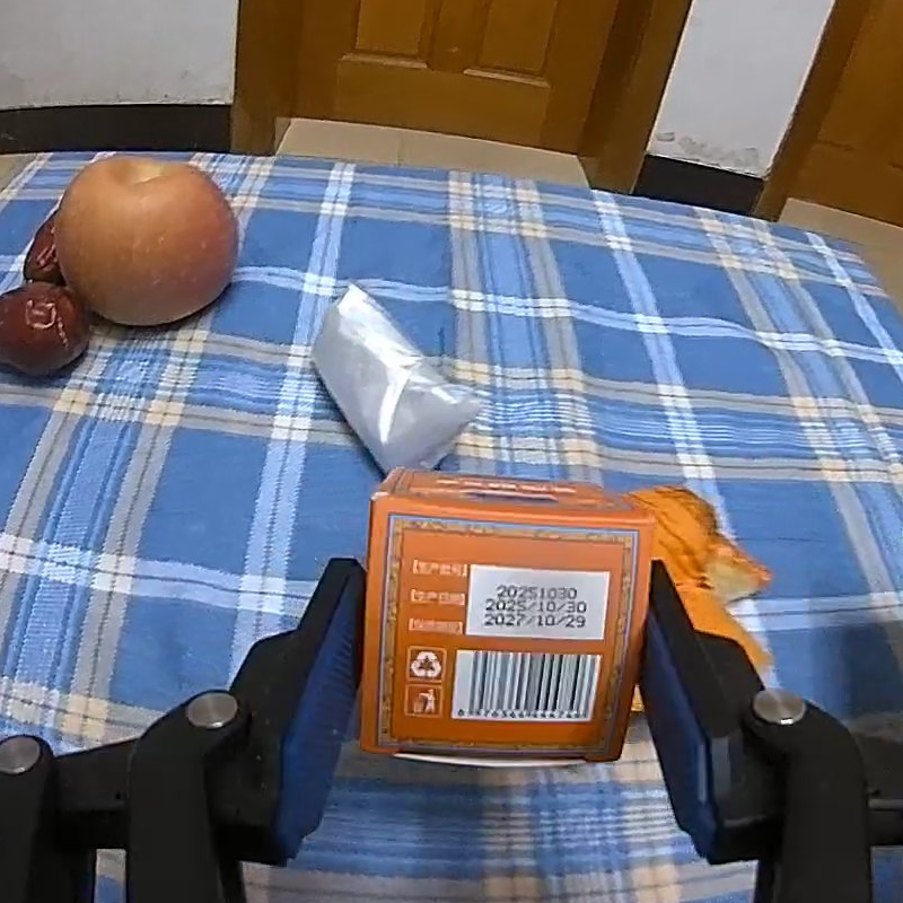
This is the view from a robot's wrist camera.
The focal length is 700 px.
Is it wrong to say that the white plastic packet at <391, 387> sits left of the apple at <148, 240> from the camera's point of view?
=> yes
Which direction, left or right, is a sideways-moving arm going if it passes over the white plastic packet at <391, 387> before the apple at <148, 240>?
=> left
